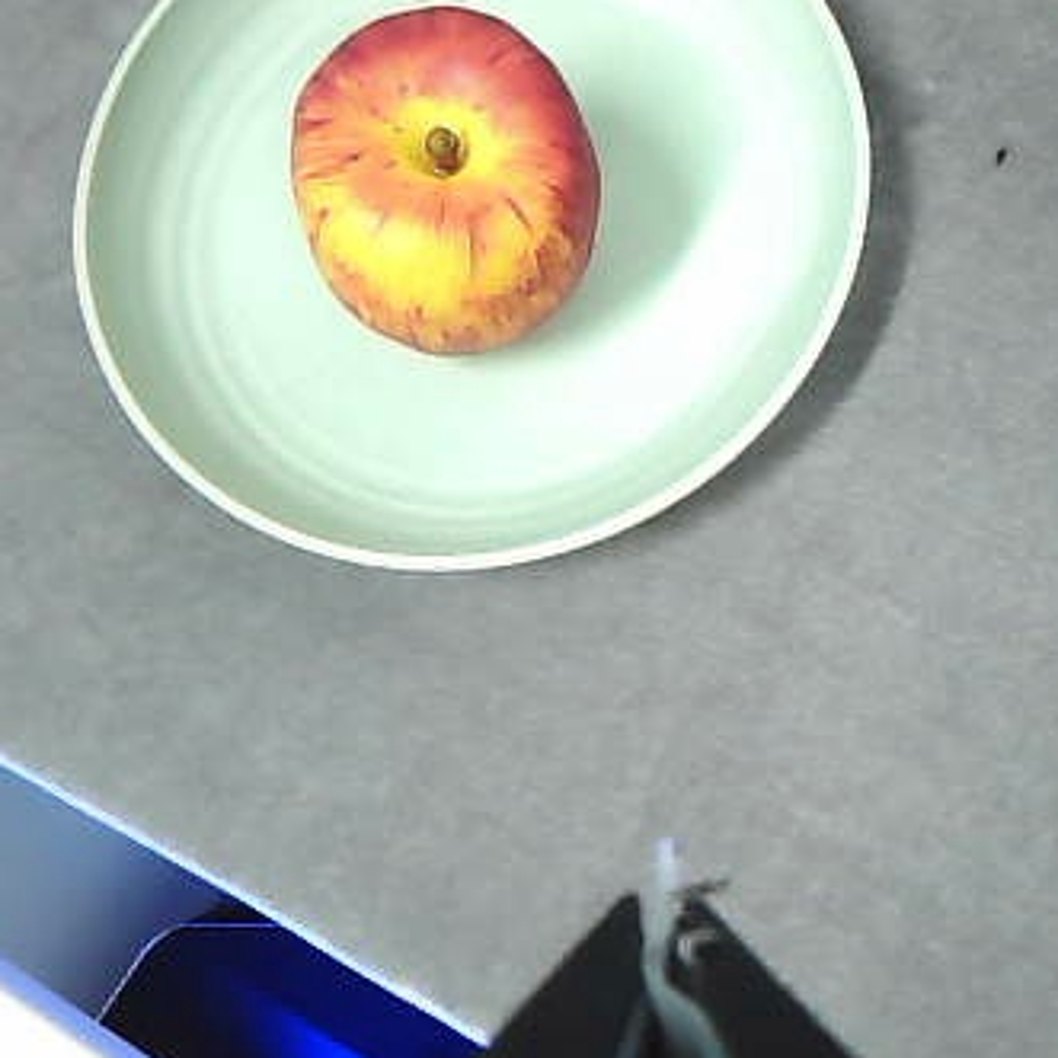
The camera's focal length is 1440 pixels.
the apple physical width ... 0.065m
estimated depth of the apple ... 0.314m
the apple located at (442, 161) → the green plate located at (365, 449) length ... 0.083m
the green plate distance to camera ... 0.369m
